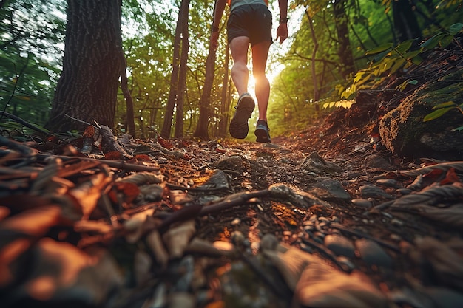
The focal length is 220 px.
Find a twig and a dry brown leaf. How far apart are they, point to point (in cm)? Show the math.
Twig: pixel (108, 162), depth ≈ 41.2 cm
Dry brown leaf: pixel (69, 275), depth ≈ 22.2 cm
Offset across the image ≈ 12.4 cm
Depth offset = 41.2 - 22.2 = 19.0 cm
Total distance = √(offset across the image² + depth offset²) = √(12.4² + 19.0²) = 22.7 cm
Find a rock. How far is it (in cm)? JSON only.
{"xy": [319, 165], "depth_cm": 72.2}
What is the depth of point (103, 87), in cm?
94.1
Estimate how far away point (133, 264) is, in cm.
26.2
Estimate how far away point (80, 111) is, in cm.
87.0
